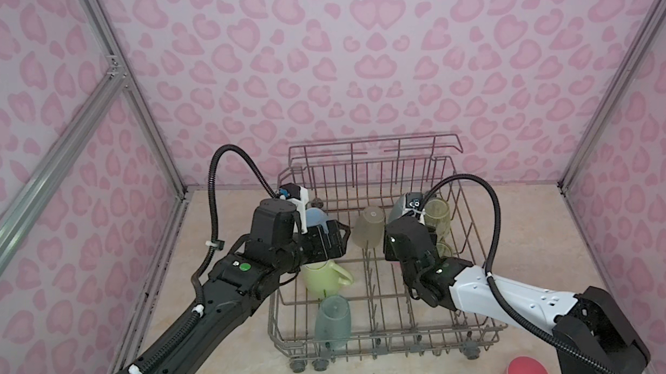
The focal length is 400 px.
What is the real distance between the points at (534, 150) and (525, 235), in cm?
25.9
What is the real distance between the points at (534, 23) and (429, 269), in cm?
62.9
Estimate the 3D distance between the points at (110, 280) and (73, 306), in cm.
11.9
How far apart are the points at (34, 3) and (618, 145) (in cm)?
130.6
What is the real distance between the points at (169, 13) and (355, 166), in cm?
54.1
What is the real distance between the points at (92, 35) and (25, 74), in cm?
21.5
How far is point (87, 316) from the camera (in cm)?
86.0
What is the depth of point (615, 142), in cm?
105.0
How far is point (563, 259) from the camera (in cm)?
106.4
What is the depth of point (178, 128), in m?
1.10
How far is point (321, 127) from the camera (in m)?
1.10
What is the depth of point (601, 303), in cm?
49.5
